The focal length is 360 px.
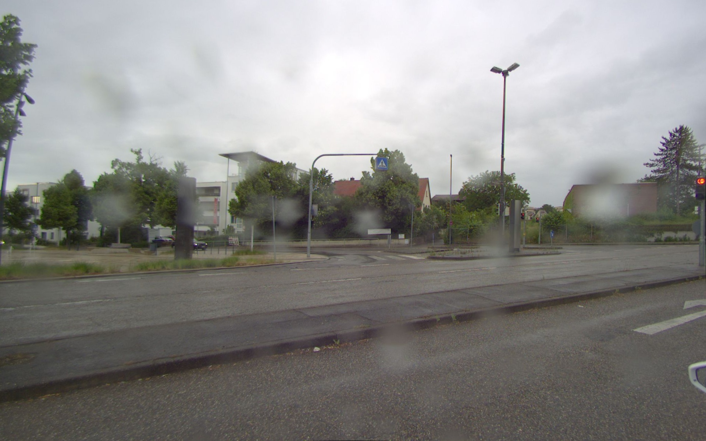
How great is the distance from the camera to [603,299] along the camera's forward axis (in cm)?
730

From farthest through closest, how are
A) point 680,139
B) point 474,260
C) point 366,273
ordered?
point 680,139 > point 474,260 > point 366,273

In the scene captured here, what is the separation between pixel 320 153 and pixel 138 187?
43.5m

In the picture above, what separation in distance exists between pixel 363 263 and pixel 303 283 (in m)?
5.16

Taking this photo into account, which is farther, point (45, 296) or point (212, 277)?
point (212, 277)

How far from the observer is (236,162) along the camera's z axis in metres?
71.7

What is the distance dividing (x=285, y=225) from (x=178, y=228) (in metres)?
28.1

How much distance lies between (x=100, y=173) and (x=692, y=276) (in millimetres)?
75747

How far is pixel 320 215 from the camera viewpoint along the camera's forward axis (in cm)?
4681

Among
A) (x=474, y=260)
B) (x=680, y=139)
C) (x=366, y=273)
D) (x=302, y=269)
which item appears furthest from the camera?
(x=680, y=139)

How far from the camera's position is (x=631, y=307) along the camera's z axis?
21.7 feet

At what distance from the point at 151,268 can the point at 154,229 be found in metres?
61.1

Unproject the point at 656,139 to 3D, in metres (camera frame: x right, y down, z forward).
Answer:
(55.76, -14.85, 67.03)

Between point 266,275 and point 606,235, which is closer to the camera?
point 266,275

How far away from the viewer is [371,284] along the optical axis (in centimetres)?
874

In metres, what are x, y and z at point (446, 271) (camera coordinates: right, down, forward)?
(2.91, 1.47, 11.55)

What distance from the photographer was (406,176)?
147ft

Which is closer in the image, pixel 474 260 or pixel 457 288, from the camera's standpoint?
pixel 457 288

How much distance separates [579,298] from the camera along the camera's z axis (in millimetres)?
7288

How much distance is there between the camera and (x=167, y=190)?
100 ft

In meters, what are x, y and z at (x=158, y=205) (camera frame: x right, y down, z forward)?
(-16.80, -1.43, 30.78)

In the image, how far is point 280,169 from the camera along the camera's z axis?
48668 mm

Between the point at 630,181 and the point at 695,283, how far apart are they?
73696mm
